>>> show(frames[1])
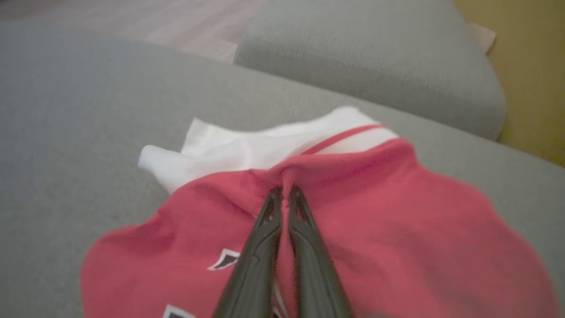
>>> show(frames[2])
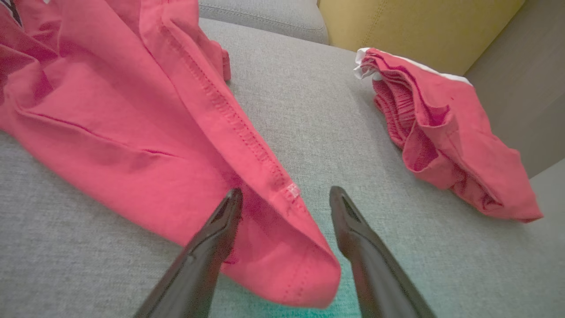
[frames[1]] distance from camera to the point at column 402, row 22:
46.0 centimeters
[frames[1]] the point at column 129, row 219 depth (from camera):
13.3 centimeters
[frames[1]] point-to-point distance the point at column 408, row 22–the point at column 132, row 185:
60.4 centimeters
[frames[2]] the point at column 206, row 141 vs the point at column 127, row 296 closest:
the point at column 127, row 296
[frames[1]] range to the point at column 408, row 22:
46.5 centimeters
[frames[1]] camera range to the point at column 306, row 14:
44.0 centimeters
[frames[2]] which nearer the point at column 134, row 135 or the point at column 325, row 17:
the point at column 134, row 135
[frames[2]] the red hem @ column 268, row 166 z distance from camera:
9.5 centimeters
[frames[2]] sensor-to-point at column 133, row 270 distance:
9.5 centimeters
